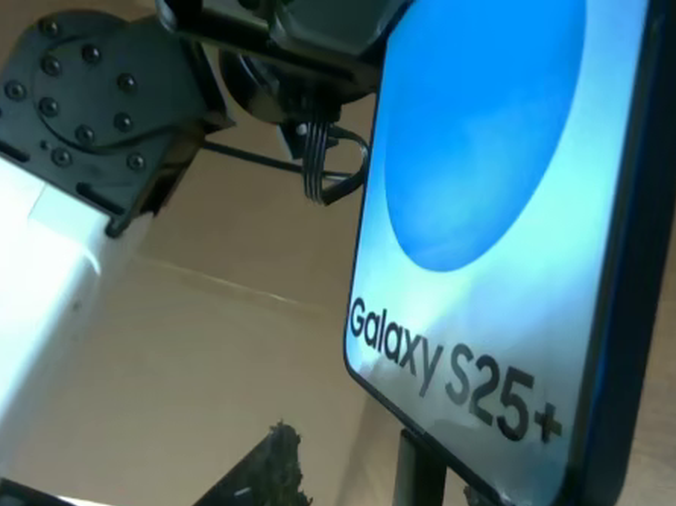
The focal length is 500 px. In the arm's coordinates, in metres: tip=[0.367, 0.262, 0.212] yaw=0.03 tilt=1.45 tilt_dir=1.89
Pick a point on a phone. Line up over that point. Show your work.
Phone: pixel (538, 93)
Where the gripper would land: (421, 459)
Error right in the image ≈ 0.066 m
Error up in the image ≈ 0.018 m
Image right, in the arm's axes = (cos(yaw), sin(yaw)) = (cos(0.03), sin(0.03)) = (1.000, 0.030)
Image up, in the arm's axes = (-sin(yaw), cos(yaw)) = (-0.030, 1.000)
Move = error right × image right + error up × image up = 0.066 × (1.000, 0.030) + 0.018 × (-0.030, 1.000) = (0.065, 0.020) m
Target = tip + move = (0.367, 0.262) + (0.065, 0.020) = (0.432, 0.282) m
Length of the move = √(0.065² + 0.020²) = 0.068 m
Lined up to begin with (within 0.02 m)? 0.068 ≥ 0.02, so no
